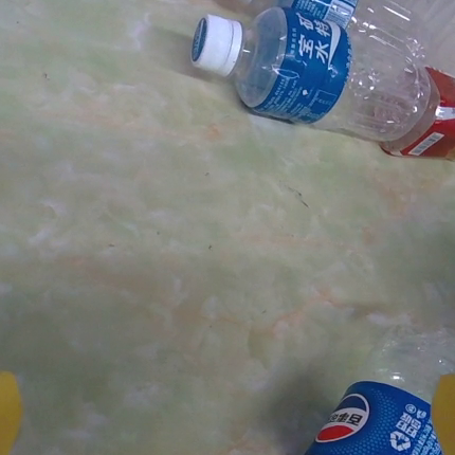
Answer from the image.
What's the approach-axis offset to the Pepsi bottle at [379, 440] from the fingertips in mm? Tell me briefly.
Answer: 28 mm in the pointing direction.
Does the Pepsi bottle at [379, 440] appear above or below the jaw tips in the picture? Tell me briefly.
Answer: The Pepsi bottle at [379, 440] appears below the jaw tips in the picture.
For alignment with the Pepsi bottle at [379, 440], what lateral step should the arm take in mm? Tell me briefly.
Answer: Should be 57 mm right.
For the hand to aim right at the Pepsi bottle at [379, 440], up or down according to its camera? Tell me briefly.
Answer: Shift down.
